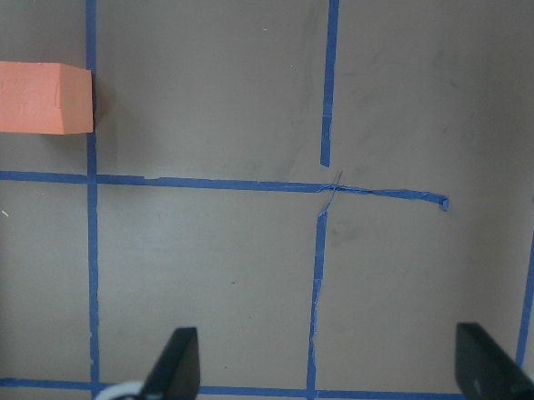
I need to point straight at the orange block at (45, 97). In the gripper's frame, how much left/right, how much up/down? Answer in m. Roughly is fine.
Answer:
left by 0.23 / up by 0.11
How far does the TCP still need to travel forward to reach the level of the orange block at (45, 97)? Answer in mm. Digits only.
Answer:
223
